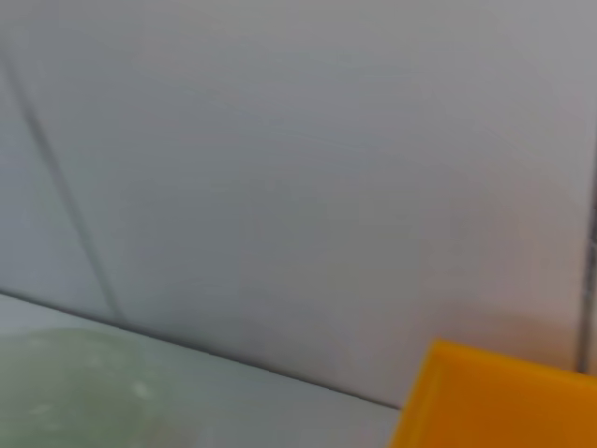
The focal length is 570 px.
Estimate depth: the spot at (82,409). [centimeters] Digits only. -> 44.5
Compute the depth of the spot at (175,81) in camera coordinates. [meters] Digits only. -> 0.358
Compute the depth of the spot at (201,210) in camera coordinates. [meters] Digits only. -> 0.416
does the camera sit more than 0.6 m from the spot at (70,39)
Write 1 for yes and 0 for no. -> 0
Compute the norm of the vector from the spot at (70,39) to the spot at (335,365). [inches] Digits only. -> 11.7
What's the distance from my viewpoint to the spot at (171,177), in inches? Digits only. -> 16.1
